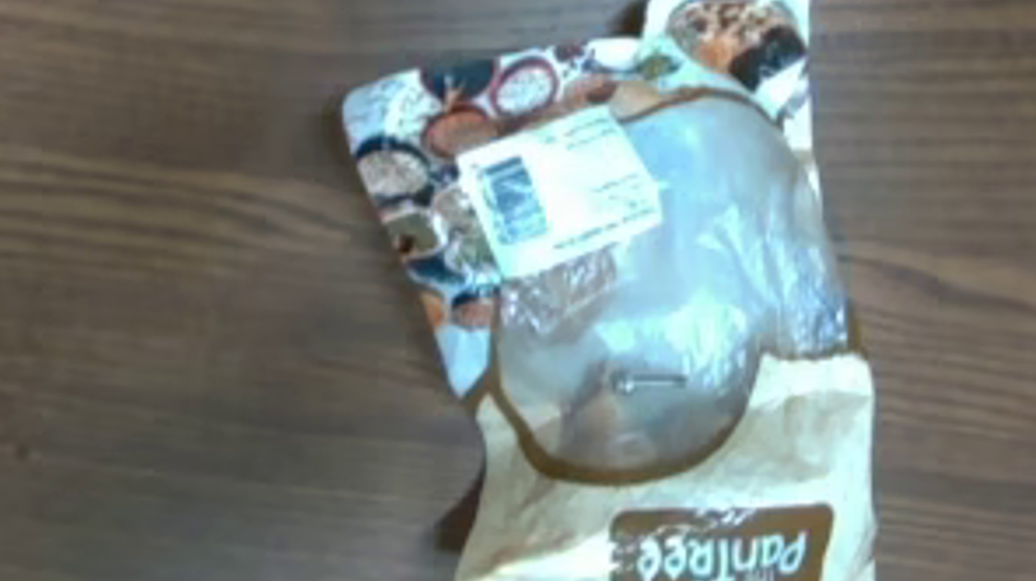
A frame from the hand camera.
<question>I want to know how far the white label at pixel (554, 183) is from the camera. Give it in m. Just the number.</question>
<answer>0.317</answer>
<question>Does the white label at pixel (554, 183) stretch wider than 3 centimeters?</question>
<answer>yes</answer>
